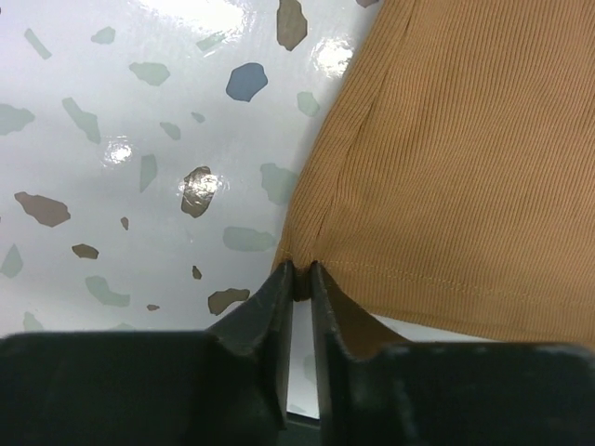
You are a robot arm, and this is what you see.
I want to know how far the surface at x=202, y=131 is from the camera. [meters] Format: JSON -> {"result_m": 0.137}
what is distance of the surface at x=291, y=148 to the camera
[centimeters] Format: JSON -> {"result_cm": 14.0}
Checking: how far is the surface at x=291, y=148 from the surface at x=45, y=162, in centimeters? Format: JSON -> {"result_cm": 9.4}
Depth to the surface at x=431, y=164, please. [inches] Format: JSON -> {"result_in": 5.5}
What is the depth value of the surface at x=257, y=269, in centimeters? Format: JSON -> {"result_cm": 15.3}
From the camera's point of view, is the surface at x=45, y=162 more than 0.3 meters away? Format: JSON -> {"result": false}
